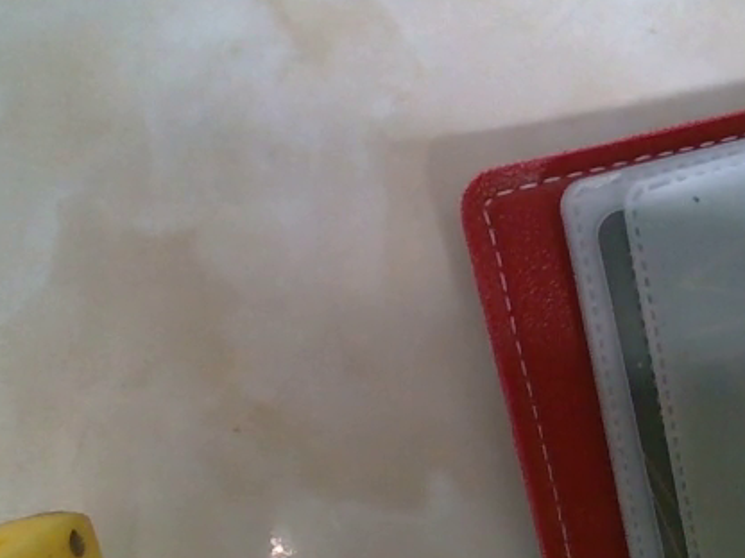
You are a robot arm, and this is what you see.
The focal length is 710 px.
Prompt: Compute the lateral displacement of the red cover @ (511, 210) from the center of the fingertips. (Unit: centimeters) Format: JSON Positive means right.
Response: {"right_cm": 0.7}

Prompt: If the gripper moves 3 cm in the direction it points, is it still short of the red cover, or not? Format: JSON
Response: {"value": false}

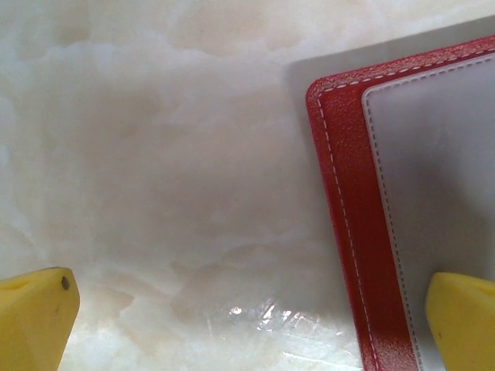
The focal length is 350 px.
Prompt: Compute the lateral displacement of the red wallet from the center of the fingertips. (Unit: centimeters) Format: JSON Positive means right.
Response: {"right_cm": 4.5}

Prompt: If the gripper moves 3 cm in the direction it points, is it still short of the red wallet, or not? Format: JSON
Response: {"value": false}

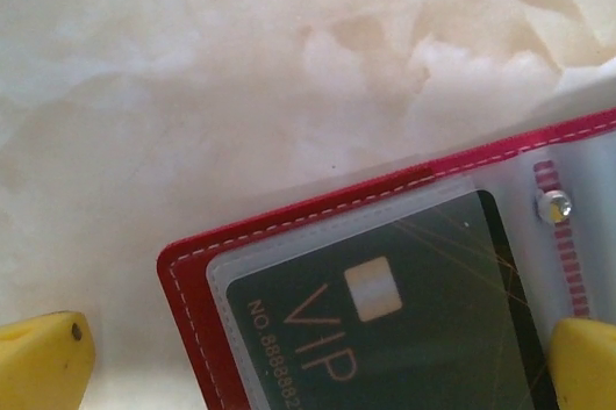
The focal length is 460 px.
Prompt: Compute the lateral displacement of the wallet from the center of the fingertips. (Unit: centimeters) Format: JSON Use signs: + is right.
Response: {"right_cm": 1.2}

